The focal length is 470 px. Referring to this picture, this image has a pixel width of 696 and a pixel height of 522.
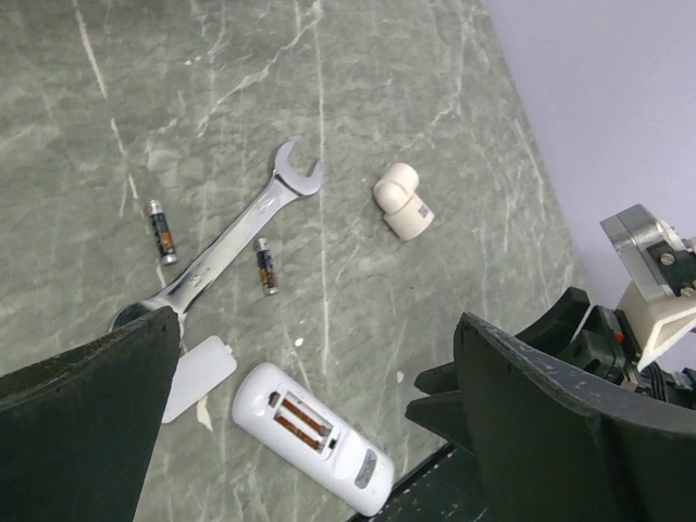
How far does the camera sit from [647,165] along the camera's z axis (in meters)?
0.639

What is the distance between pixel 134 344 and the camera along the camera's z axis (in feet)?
0.373

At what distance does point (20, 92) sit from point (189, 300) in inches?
6.25

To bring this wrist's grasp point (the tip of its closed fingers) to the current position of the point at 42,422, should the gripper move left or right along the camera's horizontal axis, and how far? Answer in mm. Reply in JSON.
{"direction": "left", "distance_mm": 42}

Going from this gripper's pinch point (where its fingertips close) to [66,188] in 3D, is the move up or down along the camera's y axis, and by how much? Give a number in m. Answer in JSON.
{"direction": "up", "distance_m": 0.062}

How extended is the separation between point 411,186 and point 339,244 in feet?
0.288

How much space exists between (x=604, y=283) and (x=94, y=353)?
0.748 m

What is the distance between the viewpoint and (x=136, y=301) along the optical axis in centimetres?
28.4

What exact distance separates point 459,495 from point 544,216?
0.402 m

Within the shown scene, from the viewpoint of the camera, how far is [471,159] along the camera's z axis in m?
0.573

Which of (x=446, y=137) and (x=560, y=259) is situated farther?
(x=560, y=259)

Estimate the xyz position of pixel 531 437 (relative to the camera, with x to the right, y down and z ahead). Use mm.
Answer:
(36, 35, 93)

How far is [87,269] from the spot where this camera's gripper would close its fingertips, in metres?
0.188

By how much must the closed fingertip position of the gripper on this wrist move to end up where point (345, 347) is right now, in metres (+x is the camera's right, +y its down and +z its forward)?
(0.008, 0.051, 0.229)

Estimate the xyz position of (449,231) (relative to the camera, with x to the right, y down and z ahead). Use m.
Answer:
(0.109, -0.032, 0.507)

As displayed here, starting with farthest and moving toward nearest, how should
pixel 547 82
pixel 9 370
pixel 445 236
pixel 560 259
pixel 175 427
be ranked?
1. pixel 547 82
2. pixel 560 259
3. pixel 445 236
4. pixel 175 427
5. pixel 9 370

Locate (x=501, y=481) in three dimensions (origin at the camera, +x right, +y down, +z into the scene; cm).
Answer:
(3.5, 5.1, 10.8)

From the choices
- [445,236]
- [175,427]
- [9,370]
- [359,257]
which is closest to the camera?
[9,370]

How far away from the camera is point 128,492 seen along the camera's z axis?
4.41 inches

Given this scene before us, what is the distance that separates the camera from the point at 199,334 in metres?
0.304

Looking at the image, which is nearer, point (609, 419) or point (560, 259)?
point (609, 419)

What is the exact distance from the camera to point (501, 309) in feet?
1.750

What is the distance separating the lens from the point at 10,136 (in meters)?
0.262

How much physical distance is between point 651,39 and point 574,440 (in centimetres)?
70.9

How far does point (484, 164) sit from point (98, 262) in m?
0.464

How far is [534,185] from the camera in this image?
0.666m

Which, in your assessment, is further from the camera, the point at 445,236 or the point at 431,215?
the point at 445,236
